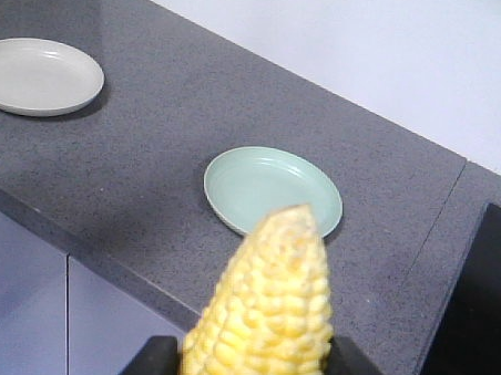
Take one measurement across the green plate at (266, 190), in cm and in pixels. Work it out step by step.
True span ≈ 19.6 cm
Edges: (204, 189), (338, 192)
Apparent span = √((338 - 204)² + (192 - 189)²) = 134 px
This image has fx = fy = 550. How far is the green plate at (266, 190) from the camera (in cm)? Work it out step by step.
Depth = focal length × true span / apparent span = 550 × 19.6 / 134 = 80.4 cm
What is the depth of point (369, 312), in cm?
67.6
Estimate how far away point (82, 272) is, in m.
0.71
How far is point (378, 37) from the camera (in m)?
0.95
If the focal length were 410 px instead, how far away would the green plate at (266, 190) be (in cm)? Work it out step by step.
Depth = focal length × true span / apparent span = 410 × 19.6 / 134 = 60.0 cm
